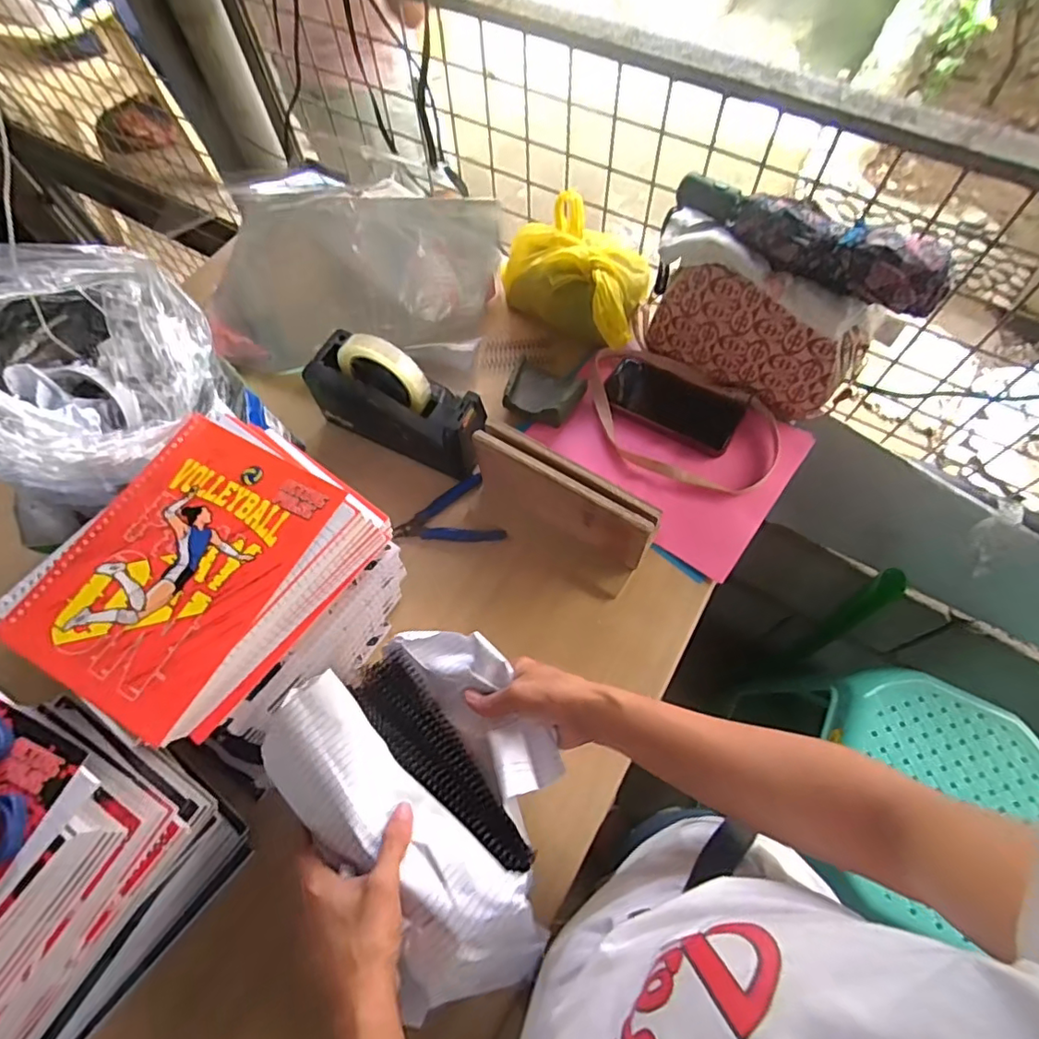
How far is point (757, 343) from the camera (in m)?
0.613
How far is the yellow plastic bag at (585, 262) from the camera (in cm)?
71.0
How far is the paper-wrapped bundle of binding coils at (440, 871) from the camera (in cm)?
45.1
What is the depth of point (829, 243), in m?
0.533
